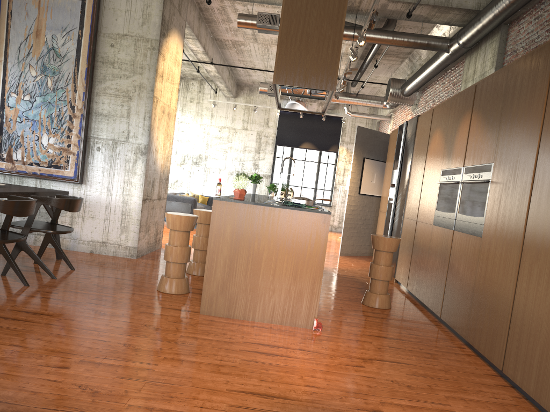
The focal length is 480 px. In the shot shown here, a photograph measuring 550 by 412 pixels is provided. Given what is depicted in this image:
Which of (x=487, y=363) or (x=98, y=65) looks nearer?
(x=487, y=363)

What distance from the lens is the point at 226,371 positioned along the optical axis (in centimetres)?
365

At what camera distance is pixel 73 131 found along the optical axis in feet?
24.9

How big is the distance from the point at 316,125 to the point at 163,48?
11291 millimetres

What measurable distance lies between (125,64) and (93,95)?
0.72 m

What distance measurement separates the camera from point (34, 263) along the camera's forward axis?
6.48 meters

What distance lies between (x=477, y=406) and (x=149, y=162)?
6003 millimetres

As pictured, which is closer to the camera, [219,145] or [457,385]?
[457,385]

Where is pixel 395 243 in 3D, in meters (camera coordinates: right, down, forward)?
(1.60, 0.29, 6.36)

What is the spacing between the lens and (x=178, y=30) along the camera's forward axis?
845 centimetres

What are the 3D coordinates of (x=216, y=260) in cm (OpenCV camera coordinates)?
(-62, 42, 504)

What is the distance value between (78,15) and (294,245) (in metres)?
5.38

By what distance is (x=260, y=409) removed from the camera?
3.11 m

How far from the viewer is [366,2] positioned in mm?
7904

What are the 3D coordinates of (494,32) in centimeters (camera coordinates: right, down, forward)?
(348, -299, 753)

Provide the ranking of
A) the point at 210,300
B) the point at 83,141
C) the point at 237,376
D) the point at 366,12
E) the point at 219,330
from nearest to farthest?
1. the point at 237,376
2. the point at 219,330
3. the point at 210,300
4. the point at 83,141
5. the point at 366,12

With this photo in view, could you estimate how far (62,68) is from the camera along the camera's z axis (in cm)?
752

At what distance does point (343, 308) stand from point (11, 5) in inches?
271

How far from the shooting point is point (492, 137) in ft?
16.8

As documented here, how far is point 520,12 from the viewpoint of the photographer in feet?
22.2

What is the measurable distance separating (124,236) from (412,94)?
26.8 feet

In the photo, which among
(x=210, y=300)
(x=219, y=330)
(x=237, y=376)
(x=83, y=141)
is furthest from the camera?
(x=83, y=141)

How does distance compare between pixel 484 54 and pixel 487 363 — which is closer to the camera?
pixel 487 363
